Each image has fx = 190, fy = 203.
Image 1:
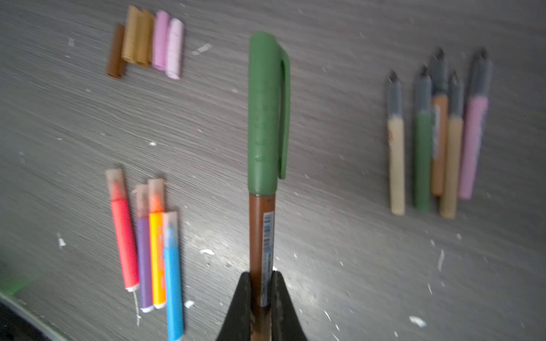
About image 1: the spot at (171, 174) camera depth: 22.2 cm
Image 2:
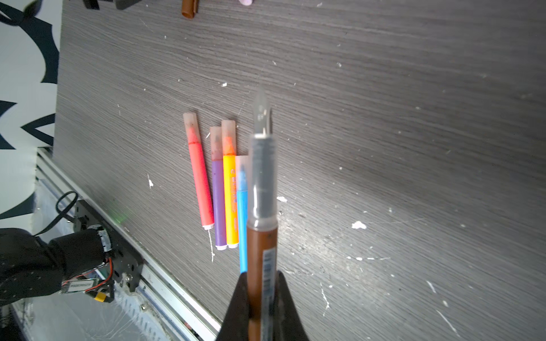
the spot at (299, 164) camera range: 18.7 cm
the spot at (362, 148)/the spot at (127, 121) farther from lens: the spot at (127, 121)
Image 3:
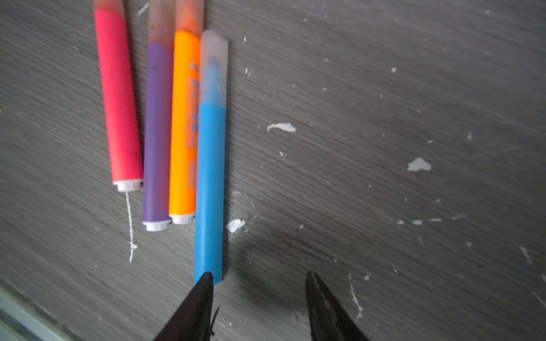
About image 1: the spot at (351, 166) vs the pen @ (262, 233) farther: the spot at (351, 166)
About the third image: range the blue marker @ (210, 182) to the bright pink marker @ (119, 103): 7.0 cm
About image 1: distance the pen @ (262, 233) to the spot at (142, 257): 19.9 cm
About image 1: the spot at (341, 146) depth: 18.9 cm
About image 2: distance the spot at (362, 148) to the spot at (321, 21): 11.1 cm
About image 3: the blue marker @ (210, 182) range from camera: 10.5 cm
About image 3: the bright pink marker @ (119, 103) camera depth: 11.1 cm
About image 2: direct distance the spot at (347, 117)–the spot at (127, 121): 31.3 cm
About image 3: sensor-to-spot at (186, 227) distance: 11.9 cm
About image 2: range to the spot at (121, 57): 29.2 cm
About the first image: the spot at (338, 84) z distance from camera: 19.1 cm
